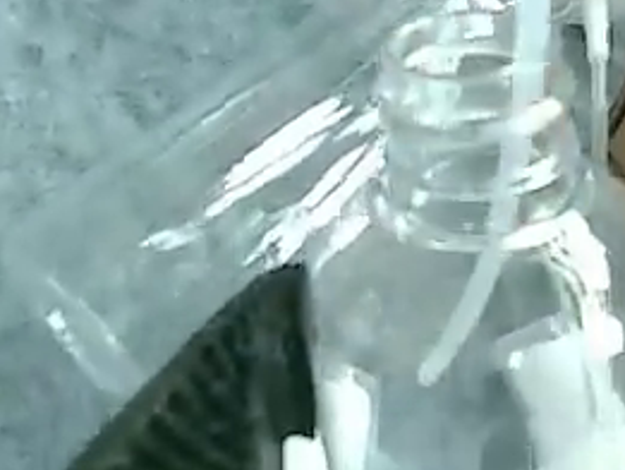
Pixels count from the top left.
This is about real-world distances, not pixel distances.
* **est. distance the spot at pixel (176, 332) to the spot at pixel (125, 183):** 29 mm.
* **depth to the spot at pixel (463, 430):** 120 mm.
* **camera-to-spot at pixel (523, 298) distance:** 107 mm.
* **the spot at pixel (176, 332) camera distance:** 193 mm.
